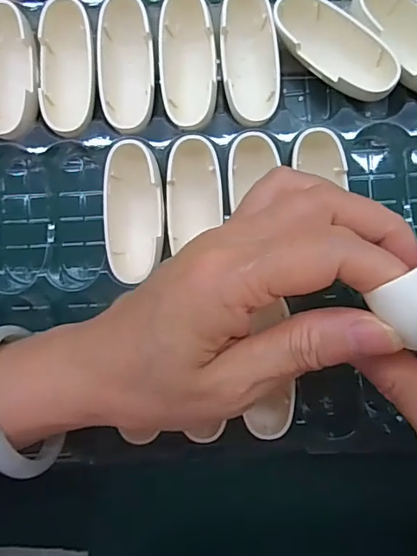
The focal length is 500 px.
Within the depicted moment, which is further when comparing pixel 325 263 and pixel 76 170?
pixel 76 170

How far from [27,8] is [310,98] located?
15.5 centimetres

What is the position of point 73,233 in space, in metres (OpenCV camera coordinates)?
(-0.074, -0.025, 0.269)

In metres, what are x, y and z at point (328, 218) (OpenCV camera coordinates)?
(0.041, -0.021, 0.169)

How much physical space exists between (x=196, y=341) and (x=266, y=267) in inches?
1.30

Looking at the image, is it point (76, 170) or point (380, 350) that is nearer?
point (380, 350)

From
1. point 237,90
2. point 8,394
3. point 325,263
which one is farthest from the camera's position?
point 237,90

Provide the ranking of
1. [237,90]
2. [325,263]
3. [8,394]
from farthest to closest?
[237,90] → [8,394] → [325,263]

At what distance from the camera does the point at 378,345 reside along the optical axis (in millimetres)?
159

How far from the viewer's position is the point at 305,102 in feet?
0.848

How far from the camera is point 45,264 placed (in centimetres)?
26.6

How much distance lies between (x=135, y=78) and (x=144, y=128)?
0.039m

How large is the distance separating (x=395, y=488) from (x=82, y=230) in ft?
0.716

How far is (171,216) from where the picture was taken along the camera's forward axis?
0.806 ft

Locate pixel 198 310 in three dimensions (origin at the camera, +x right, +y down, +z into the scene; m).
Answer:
(-0.003, 0.010, 0.159)

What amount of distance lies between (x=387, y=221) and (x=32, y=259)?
18.3cm

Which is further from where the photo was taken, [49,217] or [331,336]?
[49,217]

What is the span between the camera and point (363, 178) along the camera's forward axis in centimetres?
26.1

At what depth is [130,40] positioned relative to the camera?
0.823ft

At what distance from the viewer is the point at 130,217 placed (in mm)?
254

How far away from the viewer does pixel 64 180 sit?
0.874 feet

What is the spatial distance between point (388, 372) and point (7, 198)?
0.679ft

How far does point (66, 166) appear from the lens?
265 mm
